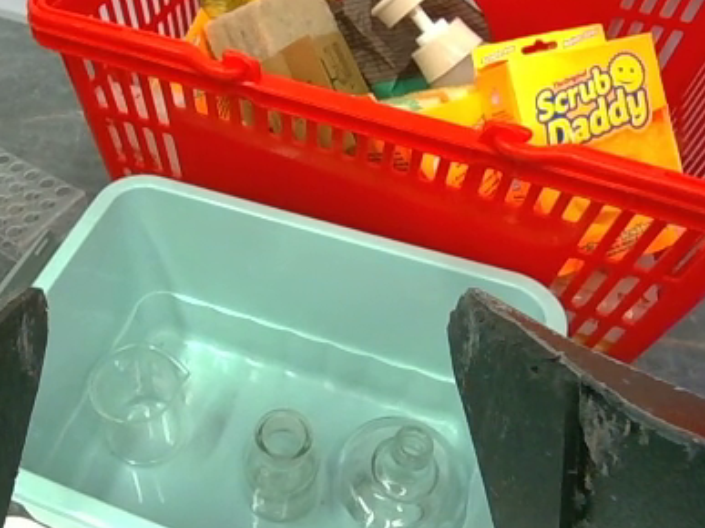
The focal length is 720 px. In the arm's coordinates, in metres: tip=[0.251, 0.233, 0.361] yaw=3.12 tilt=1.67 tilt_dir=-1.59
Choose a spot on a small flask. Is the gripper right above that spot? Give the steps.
Small flask: pixel (281, 456)
Going straight down, the gripper lands: below the image
Gap right in the image ≈ 0.013 m
Gap up in the image ≈ 0.098 m
Image right, in the arm's axes = (cos(yaw), sin(yaw)) = (cos(3.12), sin(3.12)) = (-1.000, 0.022)
Image up, in the arm's axes = (-sin(yaw), cos(yaw)) = (-0.022, -1.000)
Move = gap right · image right + gap up · image up = 0.013 · (-1.000, 0.022) + 0.098 · (-0.022, -1.000) = (-0.015, -0.098) m
Target = tip + move = (0.251, 0.233) + (-0.015, -0.098) = (0.236, 0.135) m
Distance to move = √((-0.015)² + (-0.098)²) = 0.099 m
Lined up (within 0.02 m)? 0.099 ≥ 0.02, so no
